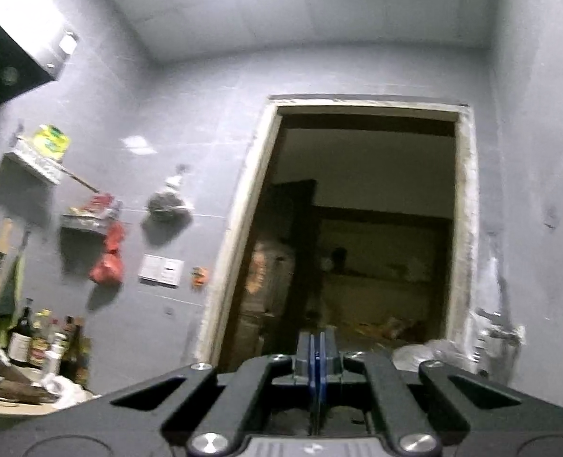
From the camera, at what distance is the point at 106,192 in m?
1.418

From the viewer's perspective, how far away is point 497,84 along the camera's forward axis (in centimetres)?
103.3

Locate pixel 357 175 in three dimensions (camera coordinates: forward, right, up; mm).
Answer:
(2115, 457, 330)

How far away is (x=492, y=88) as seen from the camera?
1103 millimetres

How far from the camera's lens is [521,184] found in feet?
2.517

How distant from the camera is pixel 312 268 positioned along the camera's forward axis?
231.6cm

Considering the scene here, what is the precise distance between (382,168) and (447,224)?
0.609m

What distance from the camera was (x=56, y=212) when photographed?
1265mm

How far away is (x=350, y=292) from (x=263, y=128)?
1.333 metres

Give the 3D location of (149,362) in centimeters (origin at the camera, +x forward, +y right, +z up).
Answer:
(105.7, -44.8, -43.3)

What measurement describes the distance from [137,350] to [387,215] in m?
1.822

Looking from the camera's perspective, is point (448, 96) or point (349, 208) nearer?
point (448, 96)

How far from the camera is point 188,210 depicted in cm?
122.2

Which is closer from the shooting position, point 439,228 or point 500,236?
point 500,236

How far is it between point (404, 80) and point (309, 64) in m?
0.407

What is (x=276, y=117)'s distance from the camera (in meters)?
1.352

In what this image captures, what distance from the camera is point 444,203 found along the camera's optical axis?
2116mm

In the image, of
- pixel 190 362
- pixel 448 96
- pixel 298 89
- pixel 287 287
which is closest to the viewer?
pixel 190 362

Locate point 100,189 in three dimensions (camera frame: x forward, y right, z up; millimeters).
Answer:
(1439, -816, 186)

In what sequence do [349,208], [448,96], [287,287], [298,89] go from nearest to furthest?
[448,96]
[298,89]
[287,287]
[349,208]

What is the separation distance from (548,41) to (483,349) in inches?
27.77

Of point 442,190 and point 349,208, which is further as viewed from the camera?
point 349,208

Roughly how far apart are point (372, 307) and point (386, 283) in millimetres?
184
